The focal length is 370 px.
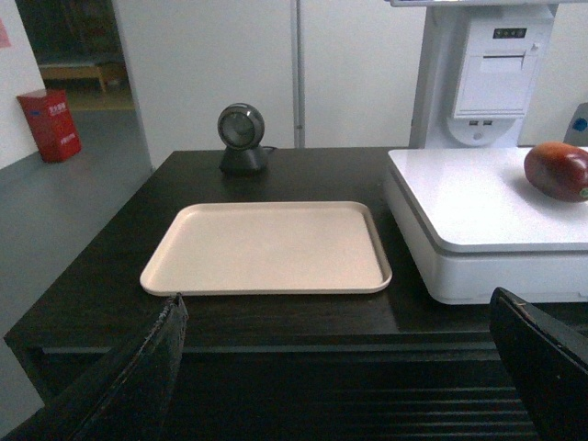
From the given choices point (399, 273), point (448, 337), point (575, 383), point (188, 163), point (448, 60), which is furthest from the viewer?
point (188, 163)

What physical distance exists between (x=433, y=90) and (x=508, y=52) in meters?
0.12

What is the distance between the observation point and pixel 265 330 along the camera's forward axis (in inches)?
15.07

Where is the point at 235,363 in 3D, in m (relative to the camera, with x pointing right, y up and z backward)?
(-0.070, -0.141, -0.383)

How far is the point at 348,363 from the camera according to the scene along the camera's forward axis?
38.4 cm

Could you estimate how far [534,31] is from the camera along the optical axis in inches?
21.45

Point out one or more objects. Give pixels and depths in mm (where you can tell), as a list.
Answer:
- scale (479, 202)
- mango (558, 171): 401 mm

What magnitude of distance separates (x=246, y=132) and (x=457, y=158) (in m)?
0.39

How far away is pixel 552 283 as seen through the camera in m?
0.37

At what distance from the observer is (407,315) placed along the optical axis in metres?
0.40

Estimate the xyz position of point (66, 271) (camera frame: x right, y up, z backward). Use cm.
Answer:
(-30.5, -5.7, -47.4)

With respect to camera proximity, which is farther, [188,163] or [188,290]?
[188,163]

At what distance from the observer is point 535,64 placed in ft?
1.85

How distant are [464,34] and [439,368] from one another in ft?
1.57

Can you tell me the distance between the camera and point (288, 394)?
401 millimetres

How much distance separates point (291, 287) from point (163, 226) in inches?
10.25

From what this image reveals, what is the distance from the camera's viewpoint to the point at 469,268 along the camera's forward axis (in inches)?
14.27

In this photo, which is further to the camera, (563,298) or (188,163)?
(188,163)
